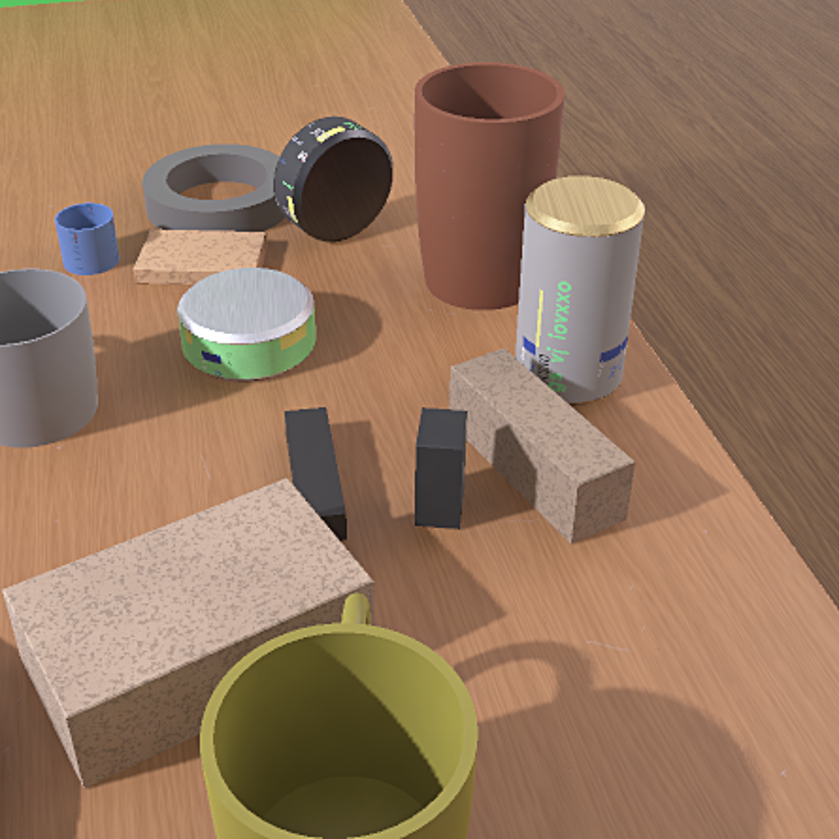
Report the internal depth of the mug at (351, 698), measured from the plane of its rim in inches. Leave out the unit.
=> 3.3
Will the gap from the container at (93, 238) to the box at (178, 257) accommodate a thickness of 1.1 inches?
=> No.
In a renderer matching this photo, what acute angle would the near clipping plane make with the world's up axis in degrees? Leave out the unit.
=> 38
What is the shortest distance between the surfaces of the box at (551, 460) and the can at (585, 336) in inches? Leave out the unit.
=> 0.7
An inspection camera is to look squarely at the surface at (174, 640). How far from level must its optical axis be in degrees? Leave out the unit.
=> 90
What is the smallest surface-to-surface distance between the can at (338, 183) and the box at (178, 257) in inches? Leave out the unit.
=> 0.7
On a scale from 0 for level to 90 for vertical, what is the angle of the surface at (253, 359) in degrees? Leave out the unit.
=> 90
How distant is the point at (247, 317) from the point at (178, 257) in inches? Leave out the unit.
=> 5.0
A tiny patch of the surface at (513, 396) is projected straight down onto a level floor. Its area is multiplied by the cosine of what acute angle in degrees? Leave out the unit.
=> 0
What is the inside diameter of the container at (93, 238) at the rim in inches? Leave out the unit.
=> 1.4
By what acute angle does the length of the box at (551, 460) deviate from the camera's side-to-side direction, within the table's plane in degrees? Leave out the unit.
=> 59
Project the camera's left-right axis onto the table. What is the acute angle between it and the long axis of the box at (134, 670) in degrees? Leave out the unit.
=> 33
